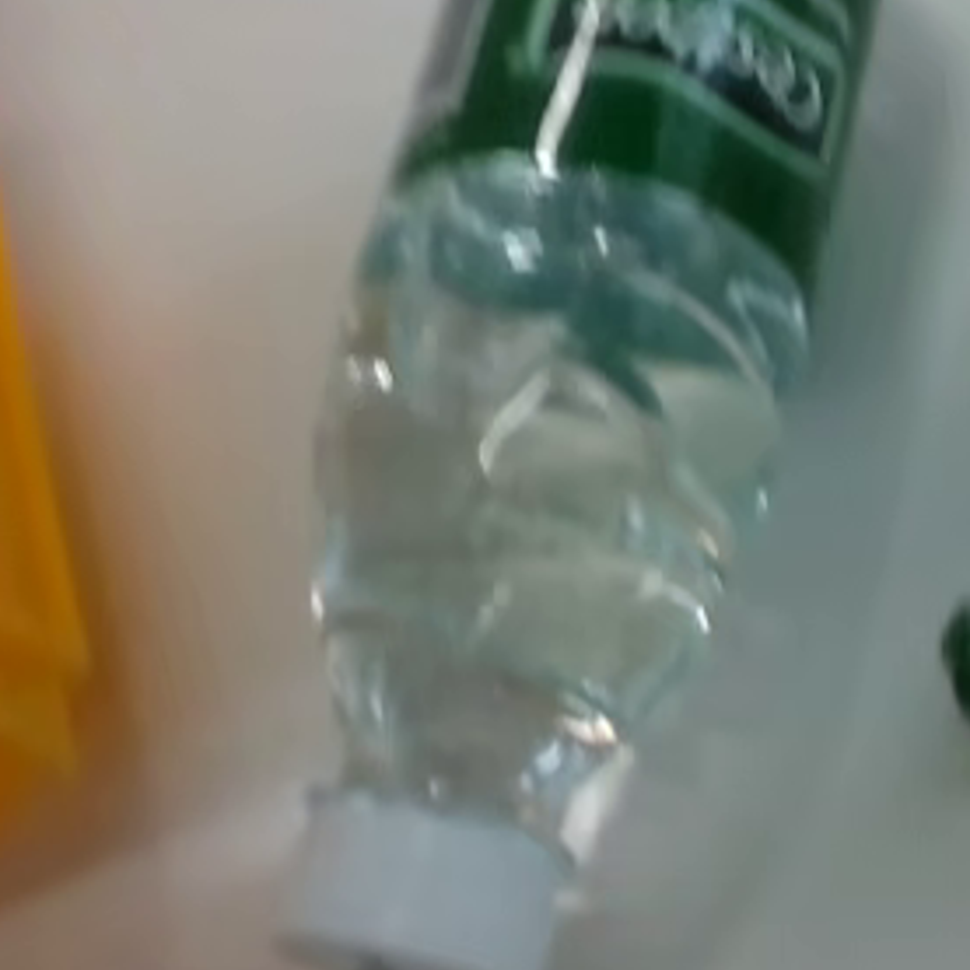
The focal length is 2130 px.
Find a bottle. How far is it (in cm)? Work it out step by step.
Pixel: (579, 313)
Opposite edges: (359, 279), (778, 403)
Span in pixels = sqrt((778 - 359)**2 + (403 - 279)**2) = 437 px
Physical span ~ 5.5 cm
Distance from the camera = focal length * physical span / span in pixels = 2130 * 5.5 / 437 = 26.8 cm
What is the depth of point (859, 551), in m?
0.291
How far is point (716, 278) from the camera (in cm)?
26.1
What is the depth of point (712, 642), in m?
0.292
